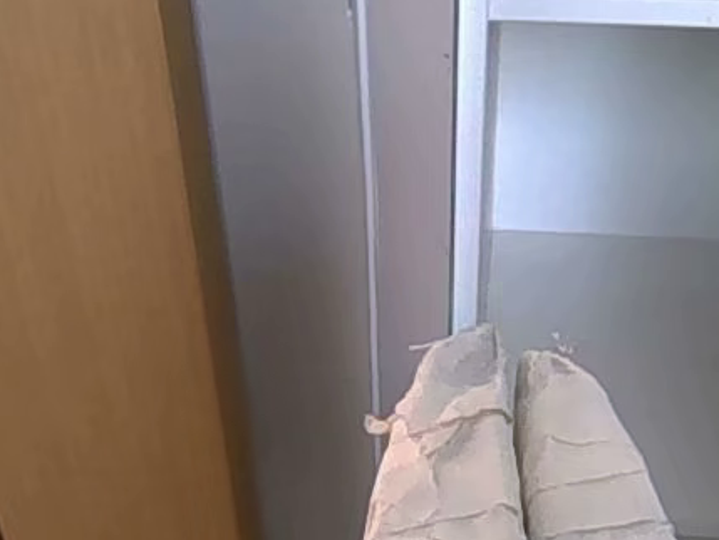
So which is further, the surface at (150,57) or the surface at (376,4)? Reply in plain English.
Answer:
The surface at (376,4).
So which is further, the surface at (24,103) or the surface at (557,91)? Reply in plain English.
Answer:
The surface at (557,91).
So which is further, the surface at (37,101) or the surface at (619,344)? Reply in plain English.
Answer:
The surface at (619,344).
What depth does the camera see the surface at (119,161) at? Reply in plain English.
Answer:
The surface at (119,161) sits about 18.6 inches away.
